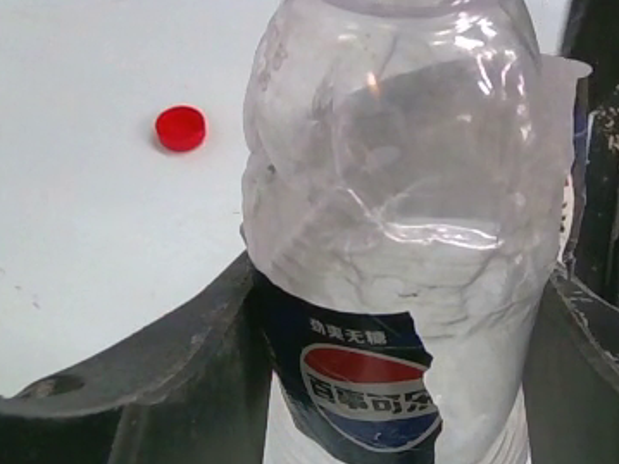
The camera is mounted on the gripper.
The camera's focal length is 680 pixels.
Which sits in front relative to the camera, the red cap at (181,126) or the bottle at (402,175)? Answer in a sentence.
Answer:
From the camera's viewpoint, the closer of the red cap at (181,126) and the bottle at (402,175) is the bottle.
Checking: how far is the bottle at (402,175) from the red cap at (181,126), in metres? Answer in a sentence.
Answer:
The direct distance between the bottle at (402,175) and the red cap at (181,126) works out to 0.386 m.
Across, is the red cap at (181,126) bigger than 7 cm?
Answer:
nope
